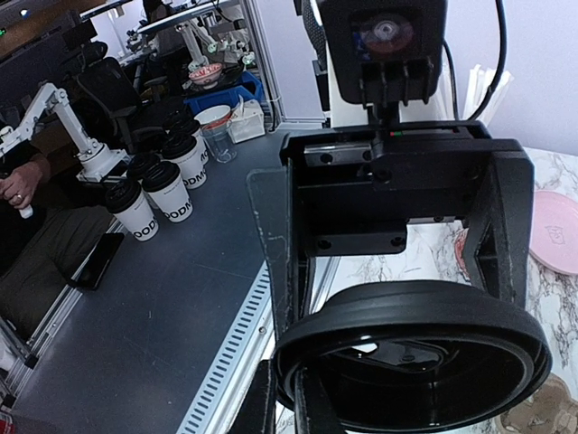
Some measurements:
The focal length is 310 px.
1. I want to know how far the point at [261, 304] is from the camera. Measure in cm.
47.8
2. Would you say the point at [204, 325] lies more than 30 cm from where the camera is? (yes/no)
Yes.
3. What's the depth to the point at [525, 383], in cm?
6.2
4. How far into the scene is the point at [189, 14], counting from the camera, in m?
0.785
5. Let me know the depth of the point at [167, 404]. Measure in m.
0.379
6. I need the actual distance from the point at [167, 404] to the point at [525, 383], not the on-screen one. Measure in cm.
45.8
